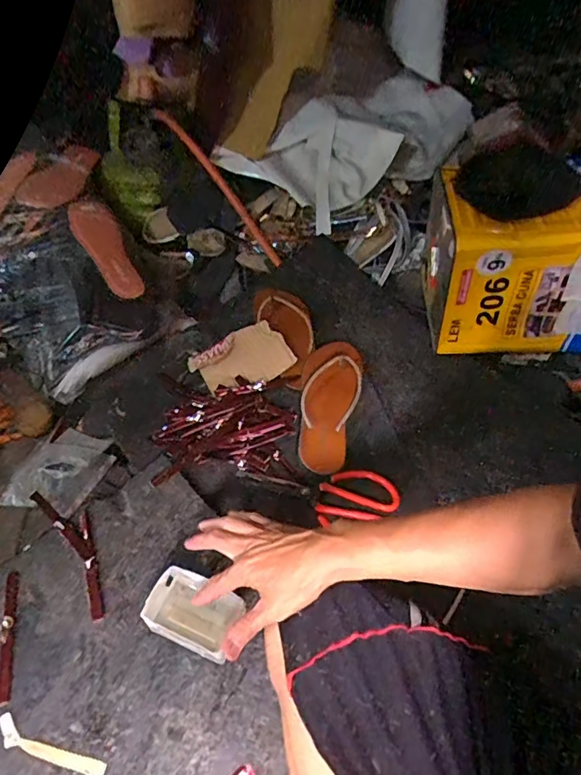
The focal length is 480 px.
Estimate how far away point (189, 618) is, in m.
0.52
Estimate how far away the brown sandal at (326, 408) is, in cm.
75.9
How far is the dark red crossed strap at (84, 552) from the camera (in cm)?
61.5
